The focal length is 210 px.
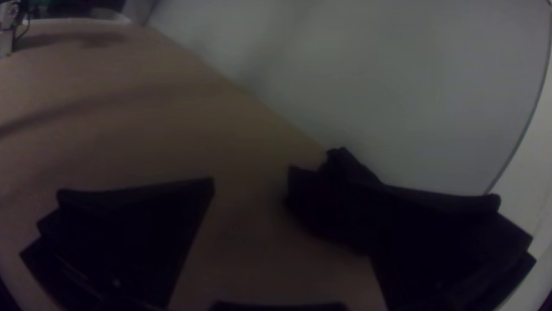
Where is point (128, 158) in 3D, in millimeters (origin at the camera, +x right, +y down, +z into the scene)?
(-182, 9, 213)

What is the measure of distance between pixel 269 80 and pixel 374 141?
1.346 feet

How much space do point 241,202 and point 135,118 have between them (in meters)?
0.206

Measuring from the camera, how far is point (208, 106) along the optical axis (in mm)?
425

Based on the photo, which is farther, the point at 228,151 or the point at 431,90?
the point at 431,90

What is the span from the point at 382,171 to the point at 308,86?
374 mm

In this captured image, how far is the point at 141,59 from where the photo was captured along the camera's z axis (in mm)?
424

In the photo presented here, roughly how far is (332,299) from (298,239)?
0.305 feet

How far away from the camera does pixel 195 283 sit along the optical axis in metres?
0.153

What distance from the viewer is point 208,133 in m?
0.347

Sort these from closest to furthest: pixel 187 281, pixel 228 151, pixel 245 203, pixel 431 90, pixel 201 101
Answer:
pixel 187 281
pixel 245 203
pixel 228 151
pixel 201 101
pixel 431 90

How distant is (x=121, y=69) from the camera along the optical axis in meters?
0.343

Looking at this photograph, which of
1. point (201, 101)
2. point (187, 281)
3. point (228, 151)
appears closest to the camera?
point (187, 281)

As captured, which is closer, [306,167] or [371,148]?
[306,167]

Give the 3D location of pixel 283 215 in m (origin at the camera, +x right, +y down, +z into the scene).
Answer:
(0.010, 0.081, 0.275)

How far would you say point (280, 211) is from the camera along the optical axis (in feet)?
0.918

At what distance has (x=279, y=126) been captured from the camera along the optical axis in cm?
52.8

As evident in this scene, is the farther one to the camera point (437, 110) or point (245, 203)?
point (437, 110)

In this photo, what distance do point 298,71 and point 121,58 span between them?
21.18 inches

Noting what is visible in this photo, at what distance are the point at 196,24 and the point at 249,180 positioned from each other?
0.829m

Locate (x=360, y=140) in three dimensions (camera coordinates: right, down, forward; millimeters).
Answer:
(270, -44, 632)

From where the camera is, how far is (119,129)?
23.4 centimetres

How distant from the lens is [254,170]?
337mm
